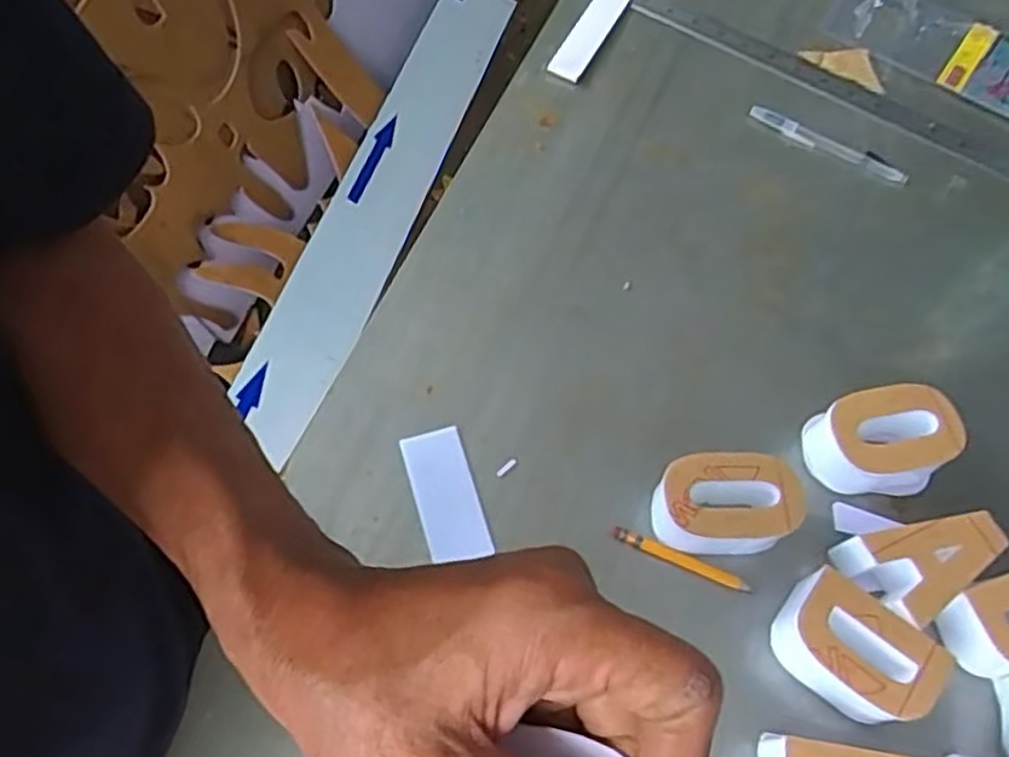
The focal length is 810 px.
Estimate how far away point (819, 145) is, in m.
0.67
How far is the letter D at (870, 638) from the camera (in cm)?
46.8
